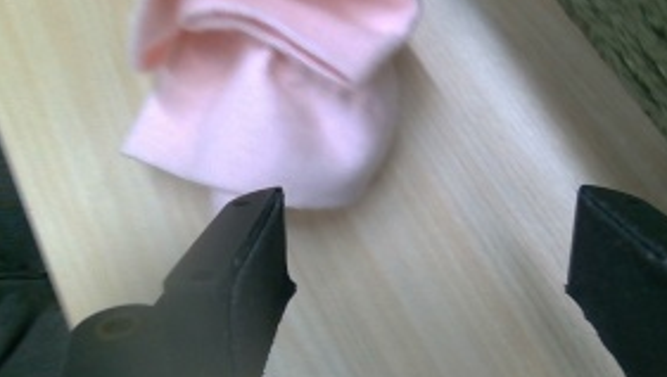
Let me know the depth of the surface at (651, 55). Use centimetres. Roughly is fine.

12

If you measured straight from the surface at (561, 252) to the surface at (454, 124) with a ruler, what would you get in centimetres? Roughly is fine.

5

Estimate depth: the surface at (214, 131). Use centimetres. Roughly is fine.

16

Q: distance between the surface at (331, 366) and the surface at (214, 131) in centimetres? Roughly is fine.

8

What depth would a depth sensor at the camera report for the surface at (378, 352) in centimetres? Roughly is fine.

16

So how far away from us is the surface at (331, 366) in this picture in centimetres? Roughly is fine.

16

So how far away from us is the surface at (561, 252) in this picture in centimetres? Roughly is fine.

14

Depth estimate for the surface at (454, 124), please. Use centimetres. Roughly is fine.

16

